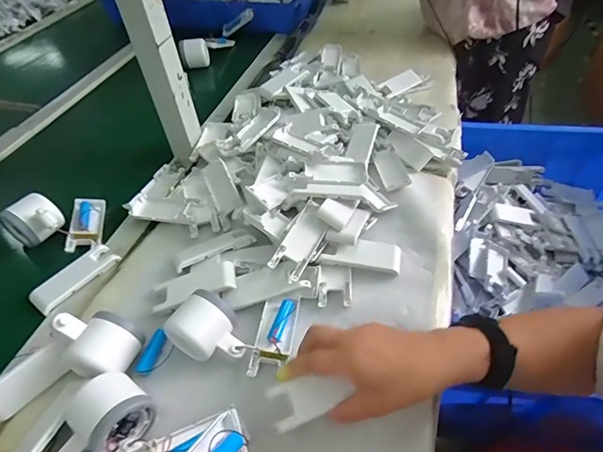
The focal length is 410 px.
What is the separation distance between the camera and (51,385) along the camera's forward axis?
1.390 feet

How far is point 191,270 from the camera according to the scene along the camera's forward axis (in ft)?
1.679

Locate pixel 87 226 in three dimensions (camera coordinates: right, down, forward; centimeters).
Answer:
(-28.9, 0.0, 58.5)

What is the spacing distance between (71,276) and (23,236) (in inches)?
3.65

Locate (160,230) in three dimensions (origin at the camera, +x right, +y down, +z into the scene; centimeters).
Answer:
(-18.9, 0.5, 57.7)

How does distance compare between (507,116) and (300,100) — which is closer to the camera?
(300,100)

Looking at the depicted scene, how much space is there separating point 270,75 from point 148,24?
0.281 meters

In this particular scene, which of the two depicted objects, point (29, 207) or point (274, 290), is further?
point (29, 207)

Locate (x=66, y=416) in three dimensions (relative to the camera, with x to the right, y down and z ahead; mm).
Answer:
(-204, 167, 375)

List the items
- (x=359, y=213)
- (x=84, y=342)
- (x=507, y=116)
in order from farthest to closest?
(x=507, y=116) > (x=359, y=213) > (x=84, y=342)

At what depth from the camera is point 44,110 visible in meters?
0.809

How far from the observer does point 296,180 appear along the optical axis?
0.543 m

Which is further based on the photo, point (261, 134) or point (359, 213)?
point (261, 134)

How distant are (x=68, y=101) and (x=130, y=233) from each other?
38.5 centimetres

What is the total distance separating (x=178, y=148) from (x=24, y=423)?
409mm

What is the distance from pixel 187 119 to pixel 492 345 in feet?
1.721

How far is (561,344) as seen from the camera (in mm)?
344

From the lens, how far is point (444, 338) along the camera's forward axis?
0.341 meters

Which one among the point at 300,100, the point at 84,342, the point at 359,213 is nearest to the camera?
the point at 84,342

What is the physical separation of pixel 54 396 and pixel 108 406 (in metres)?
0.073

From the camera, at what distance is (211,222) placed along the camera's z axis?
0.573 meters

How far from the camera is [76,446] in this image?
1.196ft

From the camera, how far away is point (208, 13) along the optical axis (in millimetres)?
1001
